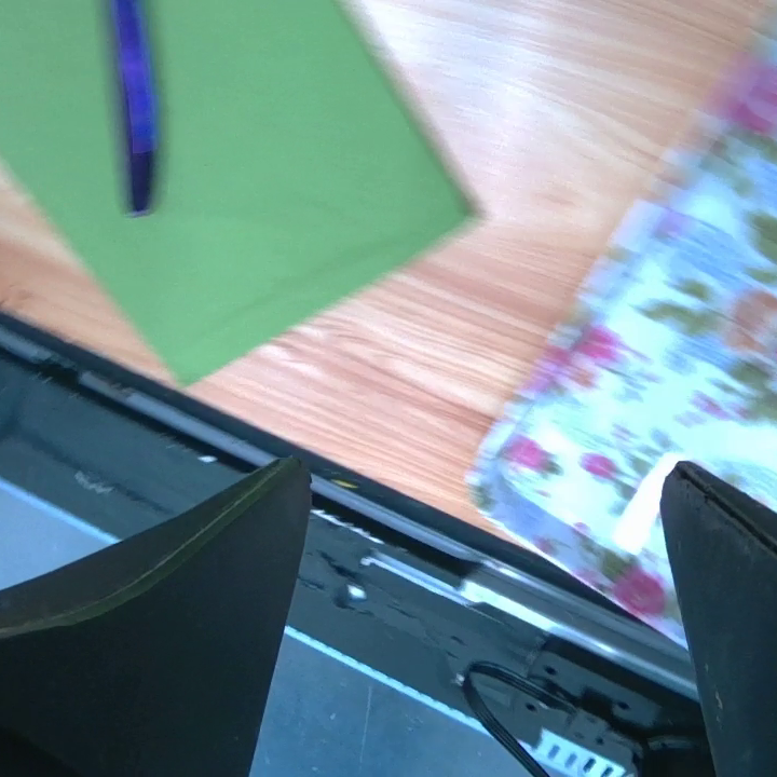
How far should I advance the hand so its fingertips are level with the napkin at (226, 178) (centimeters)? 15.9 centimetres.
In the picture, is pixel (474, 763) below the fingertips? Yes.
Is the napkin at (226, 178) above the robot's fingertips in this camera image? Yes.
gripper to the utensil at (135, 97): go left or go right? From what I can see, left.
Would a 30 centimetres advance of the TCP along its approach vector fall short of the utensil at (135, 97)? No.
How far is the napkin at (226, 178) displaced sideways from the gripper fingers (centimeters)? Roughly 10.4 centimetres left.
